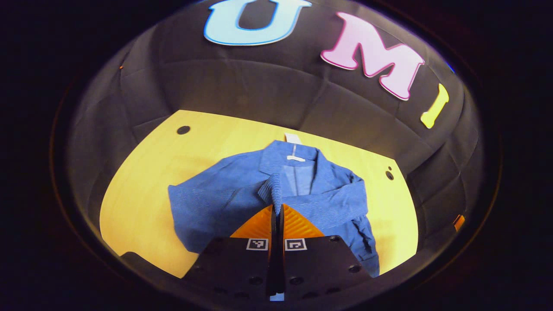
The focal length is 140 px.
further back: pixel (243, 83) or pixel (321, 74) = Pixel (243, 83)
extra depth of pixel (345, 172) over pixel (329, 233) = 16.9 centimeters
pixel (215, 84) observed depth = 39.8 centimeters
